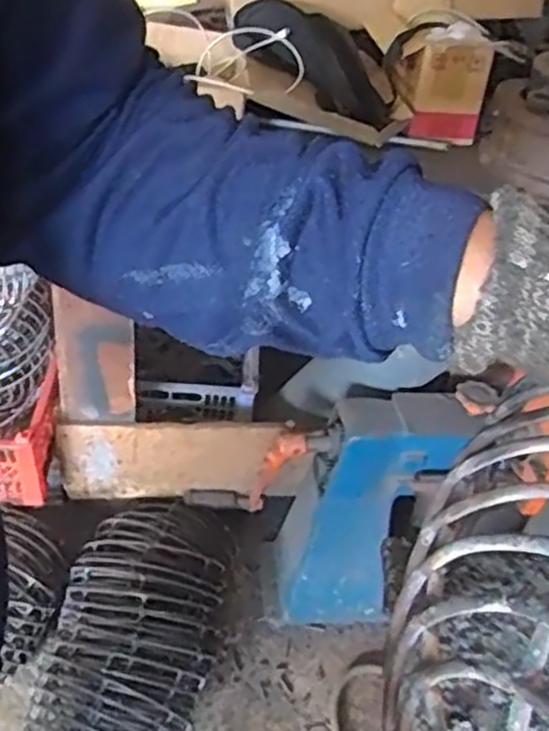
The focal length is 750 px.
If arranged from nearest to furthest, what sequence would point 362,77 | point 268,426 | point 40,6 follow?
point 40,6
point 362,77
point 268,426

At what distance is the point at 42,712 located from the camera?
3.546ft

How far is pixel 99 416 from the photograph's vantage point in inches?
50.72

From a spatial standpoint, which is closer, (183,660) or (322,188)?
(322,188)

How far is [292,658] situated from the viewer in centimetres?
129.3

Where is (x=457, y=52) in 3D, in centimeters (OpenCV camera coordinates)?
(26.4, -45.0, 105.6)

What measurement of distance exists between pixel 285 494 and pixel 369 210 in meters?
1.209

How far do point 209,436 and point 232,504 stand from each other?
16.6cm

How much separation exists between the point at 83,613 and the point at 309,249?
1.005m

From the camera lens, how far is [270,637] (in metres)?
1.319

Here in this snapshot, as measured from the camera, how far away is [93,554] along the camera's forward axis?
48.63 inches

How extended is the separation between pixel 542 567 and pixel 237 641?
1.021m

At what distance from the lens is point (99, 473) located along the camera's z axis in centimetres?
134.8

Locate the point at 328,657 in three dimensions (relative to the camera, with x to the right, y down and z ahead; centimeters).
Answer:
(9.2, 49.4, 129.7)

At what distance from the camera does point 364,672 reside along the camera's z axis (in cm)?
127.2

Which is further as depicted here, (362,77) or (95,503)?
(95,503)

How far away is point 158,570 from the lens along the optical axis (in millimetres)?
1203

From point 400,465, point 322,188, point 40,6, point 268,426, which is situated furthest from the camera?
point 268,426

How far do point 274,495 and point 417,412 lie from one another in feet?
1.340

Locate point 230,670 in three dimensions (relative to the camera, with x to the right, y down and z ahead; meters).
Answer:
(-0.074, 0.504, 1.264)

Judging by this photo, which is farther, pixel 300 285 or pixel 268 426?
pixel 268 426

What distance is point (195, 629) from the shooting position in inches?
45.83

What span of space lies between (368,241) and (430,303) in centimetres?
3.1
